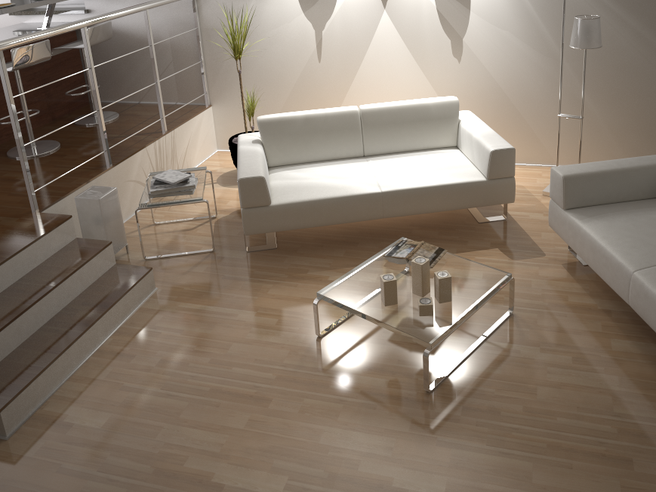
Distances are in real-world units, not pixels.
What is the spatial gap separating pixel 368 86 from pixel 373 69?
0.50 ft

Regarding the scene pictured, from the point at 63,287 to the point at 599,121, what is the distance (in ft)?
13.0

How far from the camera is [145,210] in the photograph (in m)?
5.09

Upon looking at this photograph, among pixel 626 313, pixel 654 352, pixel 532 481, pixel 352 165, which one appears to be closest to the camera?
pixel 532 481

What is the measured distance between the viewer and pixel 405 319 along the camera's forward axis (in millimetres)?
3187

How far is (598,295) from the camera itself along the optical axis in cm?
368

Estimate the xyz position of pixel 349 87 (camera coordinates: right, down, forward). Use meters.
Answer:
(0.19, -1.34, 5.50)

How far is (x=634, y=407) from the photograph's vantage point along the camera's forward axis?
295 cm

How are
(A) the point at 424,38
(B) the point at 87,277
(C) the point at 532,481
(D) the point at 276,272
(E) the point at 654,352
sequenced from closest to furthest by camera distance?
(C) the point at 532,481 < (E) the point at 654,352 < (B) the point at 87,277 < (D) the point at 276,272 < (A) the point at 424,38

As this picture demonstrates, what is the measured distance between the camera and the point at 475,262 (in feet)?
11.8

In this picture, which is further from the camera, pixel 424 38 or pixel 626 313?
pixel 424 38

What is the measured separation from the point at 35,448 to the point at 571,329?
254 centimetres

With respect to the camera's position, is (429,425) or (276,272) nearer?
(429,425)

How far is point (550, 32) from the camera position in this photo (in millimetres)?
4801

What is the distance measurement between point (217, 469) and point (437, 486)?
868 mm

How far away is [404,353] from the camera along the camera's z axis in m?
3.38

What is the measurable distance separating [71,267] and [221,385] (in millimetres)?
1171

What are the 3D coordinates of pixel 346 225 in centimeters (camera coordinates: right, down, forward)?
(13, -15, 464)

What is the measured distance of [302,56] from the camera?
5.50 meters

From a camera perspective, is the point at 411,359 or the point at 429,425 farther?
the point at 411,359

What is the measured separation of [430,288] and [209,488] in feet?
4.48

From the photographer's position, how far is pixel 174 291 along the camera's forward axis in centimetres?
404

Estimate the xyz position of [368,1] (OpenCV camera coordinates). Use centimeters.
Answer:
(32, -196, 509)
